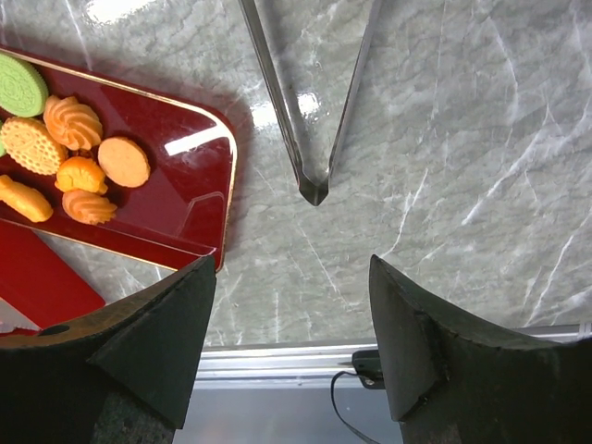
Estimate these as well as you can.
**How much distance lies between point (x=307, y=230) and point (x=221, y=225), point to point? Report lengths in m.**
0.074 metres

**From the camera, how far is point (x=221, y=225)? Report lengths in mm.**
313 millimetres

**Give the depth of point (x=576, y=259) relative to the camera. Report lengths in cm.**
27.8 centimetres

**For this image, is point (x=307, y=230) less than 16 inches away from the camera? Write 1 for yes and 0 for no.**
1

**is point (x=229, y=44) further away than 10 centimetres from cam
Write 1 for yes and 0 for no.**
1

